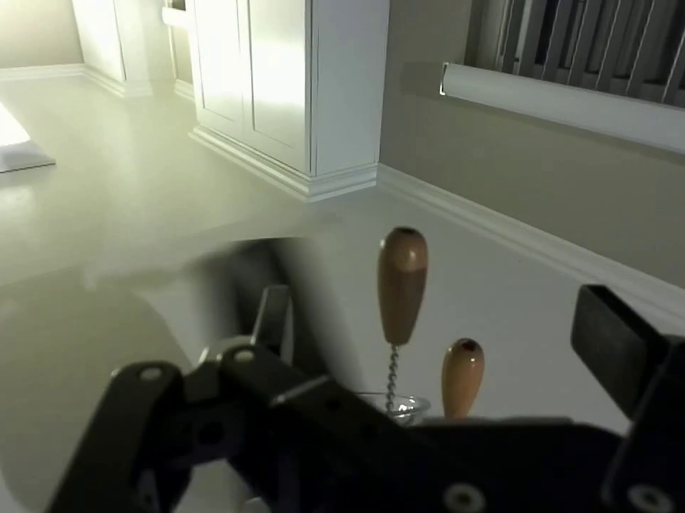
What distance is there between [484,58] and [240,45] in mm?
913

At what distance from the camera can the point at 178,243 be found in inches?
59.70

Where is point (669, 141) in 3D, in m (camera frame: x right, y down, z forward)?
(0.783, -0.276, 1.262)

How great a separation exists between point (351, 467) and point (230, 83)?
2.20 m

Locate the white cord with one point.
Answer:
[391, 378]

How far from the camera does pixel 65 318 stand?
45.67 inches

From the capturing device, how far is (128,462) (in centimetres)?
8.4

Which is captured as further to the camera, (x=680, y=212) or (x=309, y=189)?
(x=309, y=189)

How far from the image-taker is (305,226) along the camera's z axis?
1.68 metres

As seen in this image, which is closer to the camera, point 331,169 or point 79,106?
point 331,169

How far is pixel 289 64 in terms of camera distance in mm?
1782

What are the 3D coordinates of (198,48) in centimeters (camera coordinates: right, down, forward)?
(-62.1, -89.4, 224.7)

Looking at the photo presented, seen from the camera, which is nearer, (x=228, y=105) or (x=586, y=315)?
(x=586, y=315)

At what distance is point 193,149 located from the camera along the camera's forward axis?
91.20 inches

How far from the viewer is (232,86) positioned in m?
2.10

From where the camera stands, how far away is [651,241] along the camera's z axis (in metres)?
1.38

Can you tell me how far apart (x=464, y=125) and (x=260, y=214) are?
2.406ft

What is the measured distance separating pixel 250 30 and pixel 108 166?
0.77 m
